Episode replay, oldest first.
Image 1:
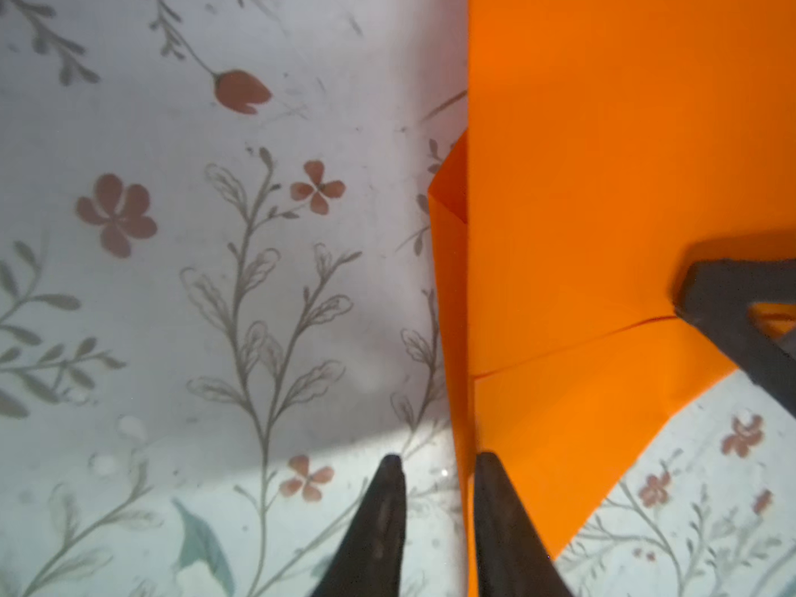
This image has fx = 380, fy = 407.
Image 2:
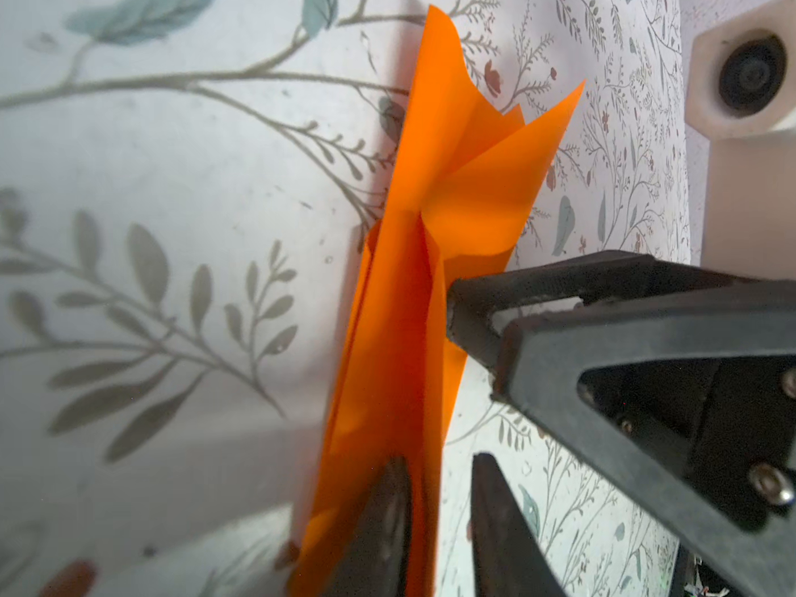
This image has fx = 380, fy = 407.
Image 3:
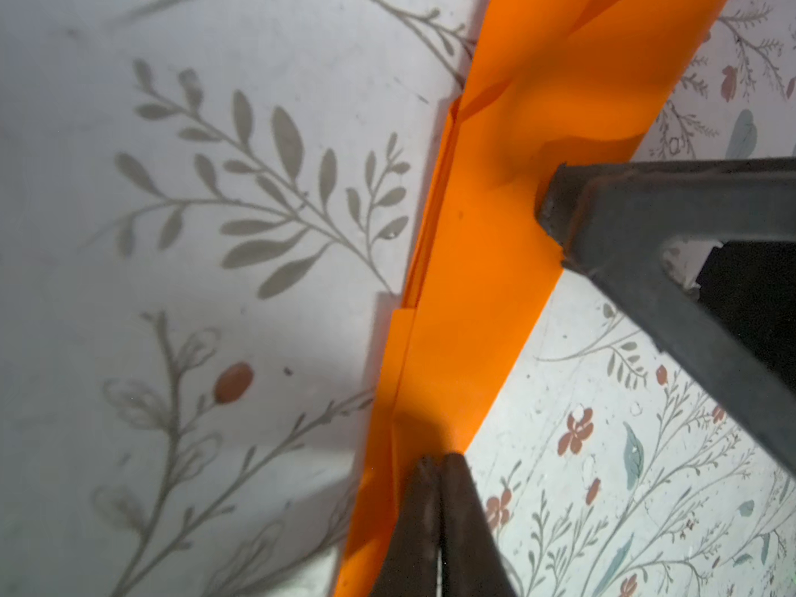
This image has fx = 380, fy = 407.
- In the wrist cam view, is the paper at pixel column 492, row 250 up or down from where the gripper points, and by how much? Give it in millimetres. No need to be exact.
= up by 46
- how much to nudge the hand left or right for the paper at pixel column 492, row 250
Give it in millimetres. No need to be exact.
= right by 13
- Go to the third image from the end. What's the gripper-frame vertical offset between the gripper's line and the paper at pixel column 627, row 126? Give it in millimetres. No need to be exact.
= up by 71
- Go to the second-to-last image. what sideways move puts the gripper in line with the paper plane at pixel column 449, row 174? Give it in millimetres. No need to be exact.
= right by 3
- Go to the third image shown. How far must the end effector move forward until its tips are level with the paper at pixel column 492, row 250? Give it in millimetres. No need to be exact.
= 26
